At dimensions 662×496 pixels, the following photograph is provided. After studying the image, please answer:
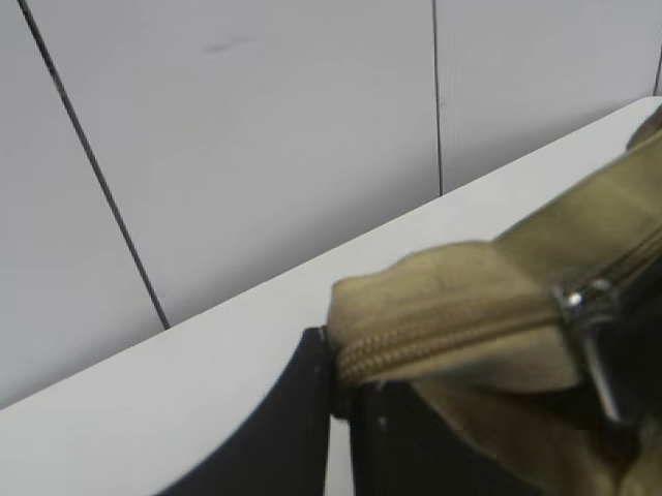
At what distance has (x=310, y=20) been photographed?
45.7 centimetres

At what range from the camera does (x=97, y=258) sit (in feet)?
1.43

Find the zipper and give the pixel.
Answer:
(434, 336)

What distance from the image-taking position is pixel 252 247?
523 mm

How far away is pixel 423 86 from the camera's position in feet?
1.84

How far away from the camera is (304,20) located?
454 mm

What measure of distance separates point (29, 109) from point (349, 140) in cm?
29.0

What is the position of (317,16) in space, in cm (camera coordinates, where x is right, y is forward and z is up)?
(-1.3, 45.9, 19.3)

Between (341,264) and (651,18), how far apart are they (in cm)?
59.8

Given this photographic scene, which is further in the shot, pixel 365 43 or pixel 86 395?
pixel 365 43

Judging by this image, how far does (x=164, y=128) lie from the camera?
0.42m

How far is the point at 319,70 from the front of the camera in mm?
483

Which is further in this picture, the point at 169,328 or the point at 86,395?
the point at 169,328

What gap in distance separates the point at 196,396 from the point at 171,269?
12.9 centimetres

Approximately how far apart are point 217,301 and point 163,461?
0.19 meters

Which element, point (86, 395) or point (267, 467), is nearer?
point (267, 467)

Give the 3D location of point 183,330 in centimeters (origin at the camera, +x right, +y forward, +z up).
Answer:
(-13.6, 46.9, -9.1)

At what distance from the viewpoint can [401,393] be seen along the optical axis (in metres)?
0.09
